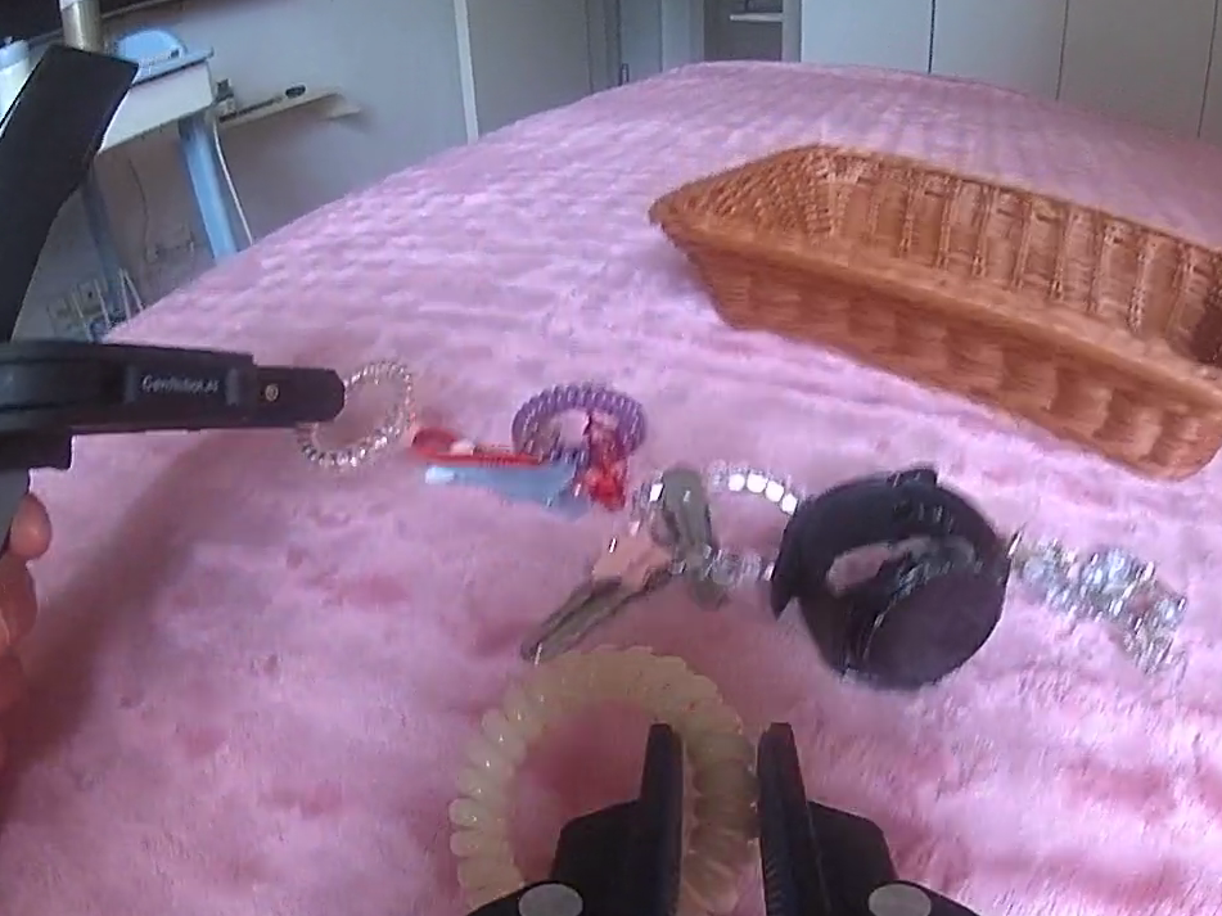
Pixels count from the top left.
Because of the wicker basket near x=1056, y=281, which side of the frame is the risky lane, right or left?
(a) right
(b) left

a

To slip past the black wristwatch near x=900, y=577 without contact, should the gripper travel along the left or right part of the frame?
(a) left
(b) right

a

